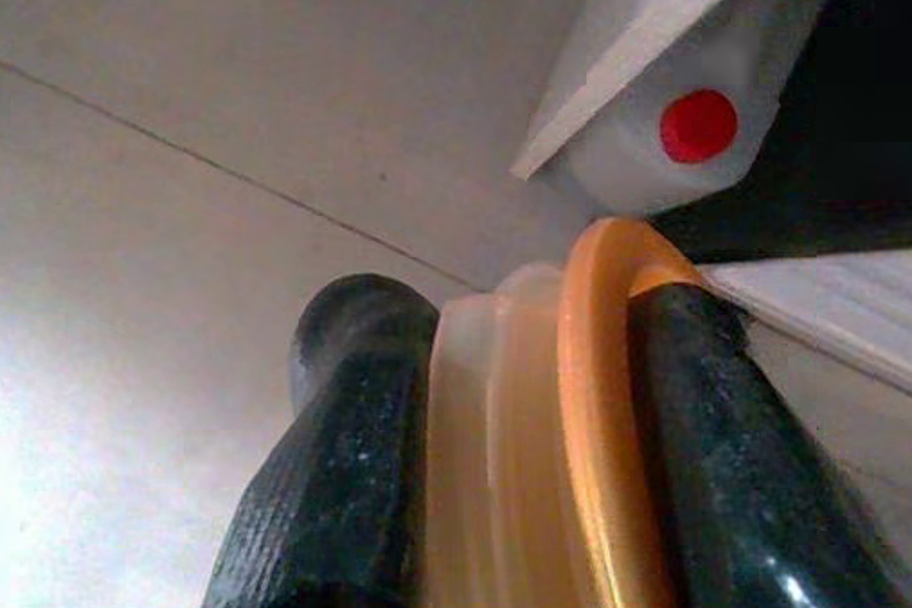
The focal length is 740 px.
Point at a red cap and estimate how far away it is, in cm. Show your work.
Position in the image: (698, 125)
Edges: (662, 144), (735, 108)
Size in pixels = √((735 - 662)² + (144 - 108)²) = 81 px
Actual size ≈ 4.7 cm
Depth = focal length · actual size / size in pixels = 740 · 4.7 / 81 = 42.9 cm
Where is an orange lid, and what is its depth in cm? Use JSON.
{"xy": [589, 447], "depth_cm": 6.9}
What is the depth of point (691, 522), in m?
0.062
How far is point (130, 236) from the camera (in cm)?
63.5
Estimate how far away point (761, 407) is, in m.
0.066
